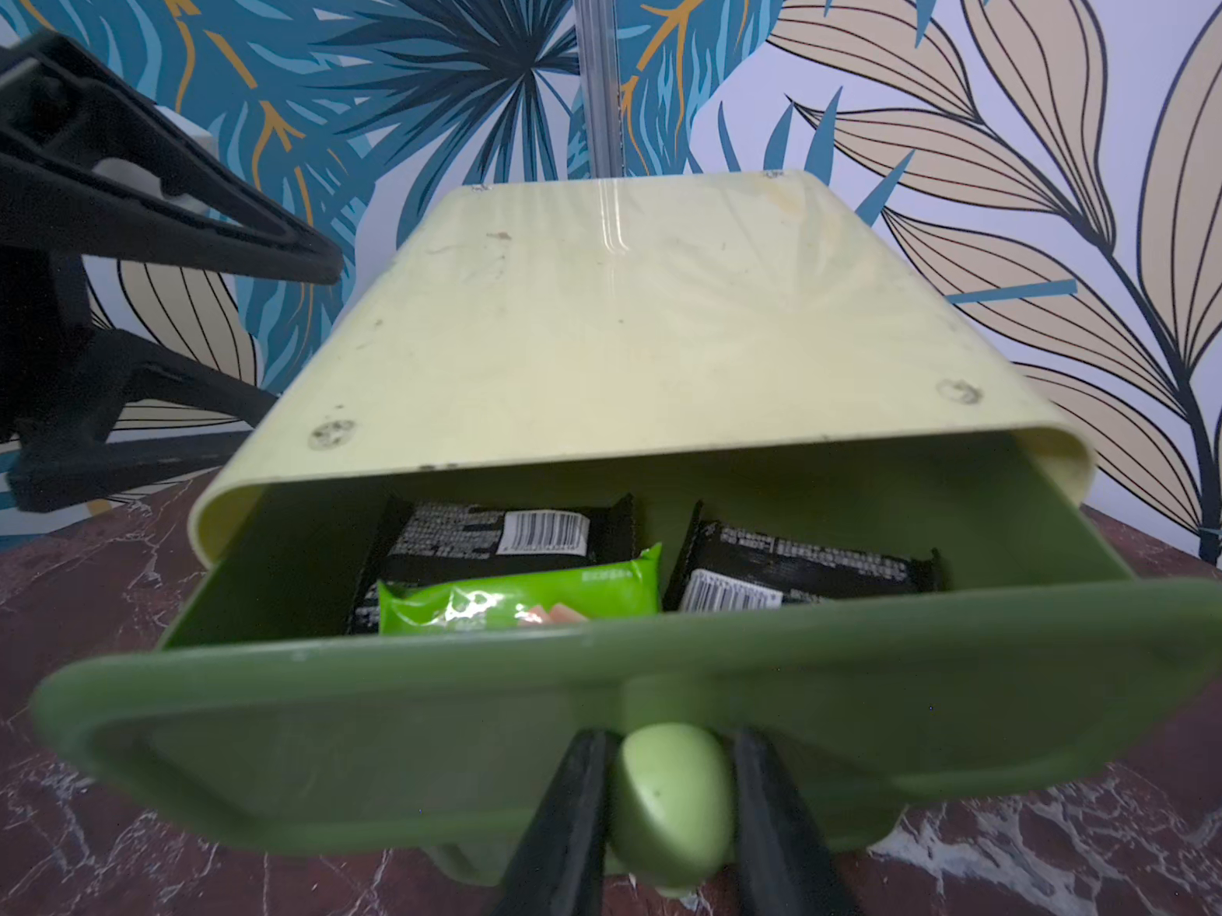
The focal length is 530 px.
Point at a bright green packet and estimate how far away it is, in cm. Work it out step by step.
Location: (610, 591)
Edge pixels: (381, 616), (657, 579)
Size in pixels = sqrt((657 - 381)**2 + (616 - 579)**2) = 278 px
Real size ~ 6.7 cm
Distance from the camera = focal length * real size / size in pixels = 530 * 6.7 / 278 = 12.8 cm
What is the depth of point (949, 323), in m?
0.143
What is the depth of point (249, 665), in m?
0.077
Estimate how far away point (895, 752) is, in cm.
10.1
